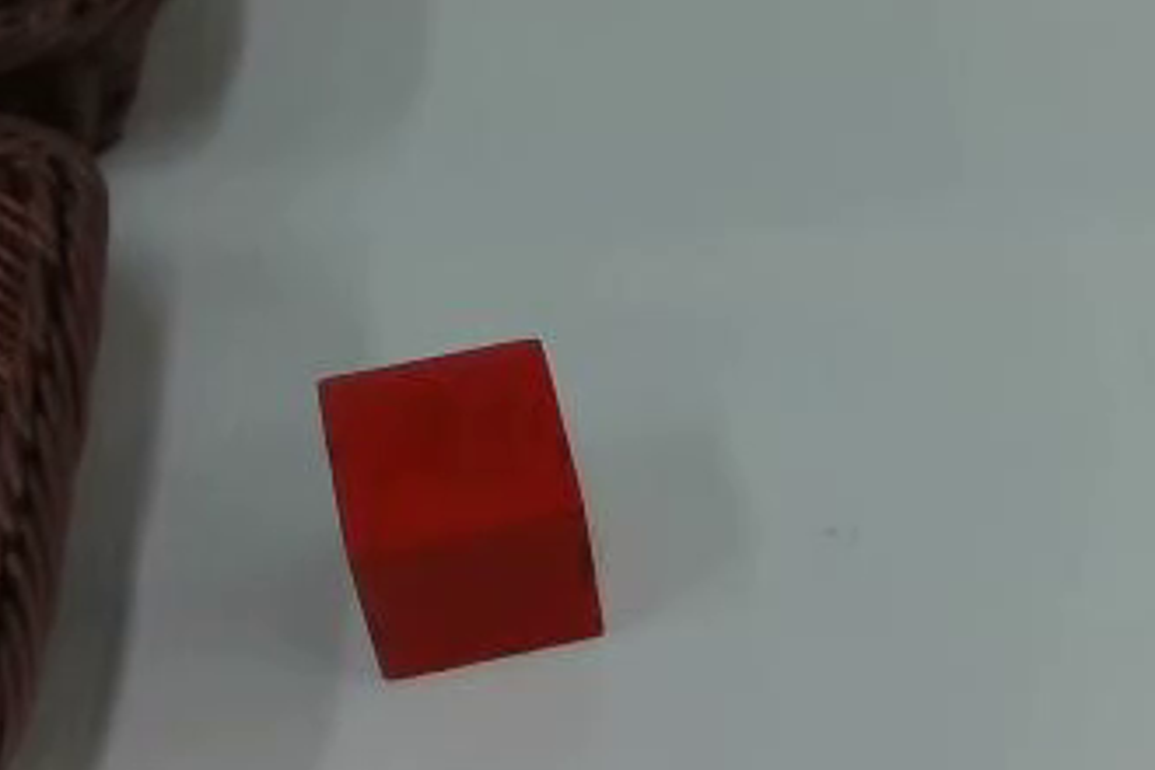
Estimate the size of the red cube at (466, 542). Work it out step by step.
Real span ≈ 6.5 cm
Edges: (430, 361), (490, 656)
Apparent span = √((490 − 430)² + (656 − 361)²) = 301 px
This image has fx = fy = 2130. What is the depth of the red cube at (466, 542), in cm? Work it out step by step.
Depth = focal length × real span ÷ apparent span = 2130 × 6.5 ÷ 301 = 46.0 cm
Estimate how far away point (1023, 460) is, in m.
0.50
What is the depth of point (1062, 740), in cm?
45.1
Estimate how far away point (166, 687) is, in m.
0.46
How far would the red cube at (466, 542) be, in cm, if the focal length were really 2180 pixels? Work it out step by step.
Depth = focal length × real span ÷ apparent span = 2180 × 6.5 ÷ 301 = 47.1 cm
